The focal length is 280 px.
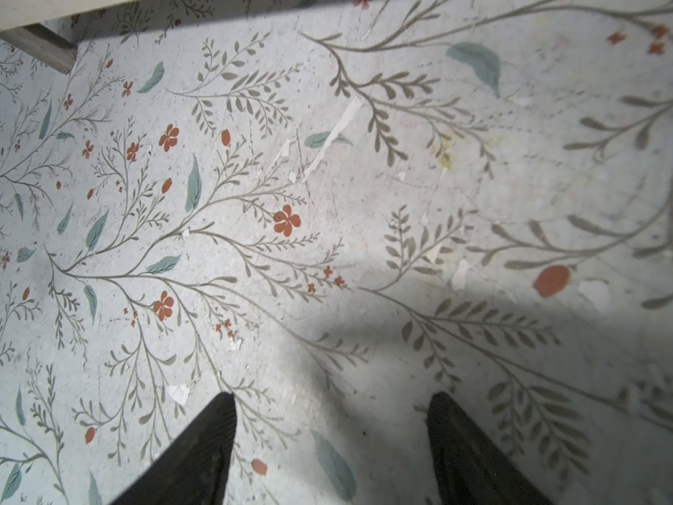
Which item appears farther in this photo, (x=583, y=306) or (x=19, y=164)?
(x=19, y=164)

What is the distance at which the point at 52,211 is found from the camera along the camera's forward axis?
0.220m

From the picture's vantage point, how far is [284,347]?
0.406 feet

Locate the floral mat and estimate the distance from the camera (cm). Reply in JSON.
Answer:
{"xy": [337, 197], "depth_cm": 12.2}

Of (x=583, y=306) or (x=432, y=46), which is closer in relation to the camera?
(x=583, y=306)

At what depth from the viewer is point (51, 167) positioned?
23.0cm

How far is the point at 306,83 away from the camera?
0.444 ft

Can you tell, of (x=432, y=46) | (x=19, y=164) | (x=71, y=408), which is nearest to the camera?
(x=432, y=46)

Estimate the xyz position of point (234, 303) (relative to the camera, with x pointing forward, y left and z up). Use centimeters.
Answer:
(13.7, 5.0, -2.3)

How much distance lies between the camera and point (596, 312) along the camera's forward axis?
0.084m

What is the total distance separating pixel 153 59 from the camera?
0.189 metres

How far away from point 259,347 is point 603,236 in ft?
0.427

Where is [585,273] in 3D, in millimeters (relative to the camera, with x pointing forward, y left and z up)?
(86, -74, -6)

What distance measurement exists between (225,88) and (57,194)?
17.7cm

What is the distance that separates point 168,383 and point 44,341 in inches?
5.27

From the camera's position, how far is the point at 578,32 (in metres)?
0.093

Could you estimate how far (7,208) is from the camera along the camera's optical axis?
25.5 centimetres
